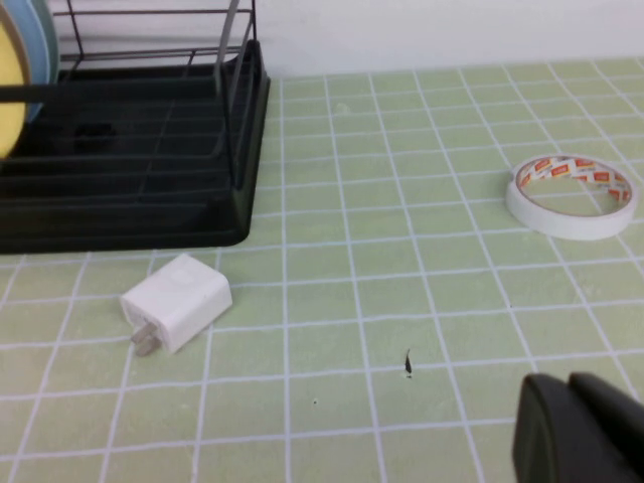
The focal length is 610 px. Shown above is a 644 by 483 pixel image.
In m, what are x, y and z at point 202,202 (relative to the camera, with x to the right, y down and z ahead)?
(-0.088, -0.040, 0.462)

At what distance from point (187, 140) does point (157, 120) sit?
0.053m

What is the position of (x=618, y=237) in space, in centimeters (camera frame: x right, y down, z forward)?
(23.0, -1.3, 47.5)

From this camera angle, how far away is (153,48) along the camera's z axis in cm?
70.6

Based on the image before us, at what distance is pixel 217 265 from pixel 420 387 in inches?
7.17

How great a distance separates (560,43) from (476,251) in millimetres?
386

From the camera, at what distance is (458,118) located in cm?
63.0

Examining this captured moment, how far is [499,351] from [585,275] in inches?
4.08

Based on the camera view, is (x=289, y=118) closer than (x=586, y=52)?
Yes

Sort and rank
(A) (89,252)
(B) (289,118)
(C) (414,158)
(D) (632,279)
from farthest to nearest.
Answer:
(B) (289,118) → (C) (414,158) → (A) (89,252) → (D) (632,279)

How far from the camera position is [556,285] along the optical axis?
435 millimetres

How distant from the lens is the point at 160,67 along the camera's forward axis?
688 millimetres

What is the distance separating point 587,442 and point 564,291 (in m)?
0.365

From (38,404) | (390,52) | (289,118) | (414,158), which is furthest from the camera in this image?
(390,52)

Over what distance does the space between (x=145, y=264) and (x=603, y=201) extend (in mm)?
374

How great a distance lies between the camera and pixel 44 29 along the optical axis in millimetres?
524

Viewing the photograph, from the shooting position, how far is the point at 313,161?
575 mm

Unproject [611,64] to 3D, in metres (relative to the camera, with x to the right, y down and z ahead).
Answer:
(0.341, -0.223, 0.719)

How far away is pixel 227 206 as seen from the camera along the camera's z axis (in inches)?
18.30

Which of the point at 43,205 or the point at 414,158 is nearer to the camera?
the point at 43,205

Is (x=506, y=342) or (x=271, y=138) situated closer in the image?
(x=506, y=342)

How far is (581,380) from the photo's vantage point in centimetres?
11.1

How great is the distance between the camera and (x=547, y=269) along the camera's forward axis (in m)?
0.449
